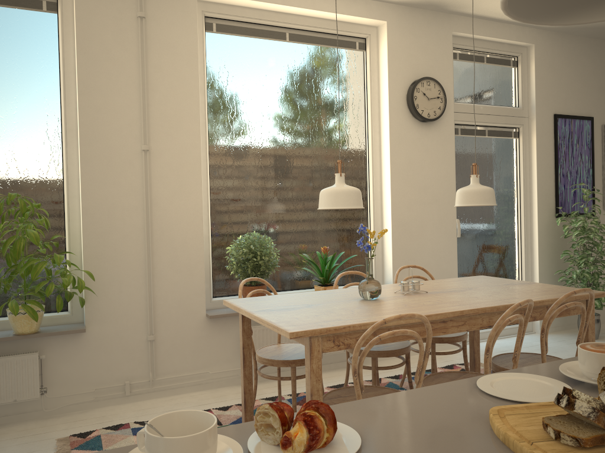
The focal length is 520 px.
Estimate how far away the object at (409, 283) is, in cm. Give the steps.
Endpoints: (395, 273), (427, 292)
Real span ~ 20.1 cm
Apparent span = sqrt((427 - 395)**2 + (292 - 273)**2) = 37 px
Distance from the camera = focal length * real span / apparent span = 520 * 20.1 / 37 = 282.5 cm
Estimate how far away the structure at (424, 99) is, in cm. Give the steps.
Endpoints: (426, 76), (426, 121)
Real span ~ 37.5 cm
Apparent span = 121 - 76 = 45 px
Distance from the camera = focal length * real span / apparent span = 520 * 37.5 / 45 = 433.3 cm
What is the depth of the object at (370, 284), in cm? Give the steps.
Endpoints: (373, 230), (366, 300)
Real span ~ 35.7 cm
Apparent span = sqrt((373 - 366)**2 + (300 - 230)**2) = 70 px
Distance from the camera = focal length * real span / apparent span = 520 * 35.7 / 70 = 265.2 cm
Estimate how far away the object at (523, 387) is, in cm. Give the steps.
Endpoints: (478, 378), (571, 388)
Real span ~ 17.4 cm
Apparent span = sqrt((571 - 478)**2 + (388 - 378)**2) = 94 px
Distance from the camera = focal length * real span / apparent span = 520 * 17.4 / 94 = 96.3 cm
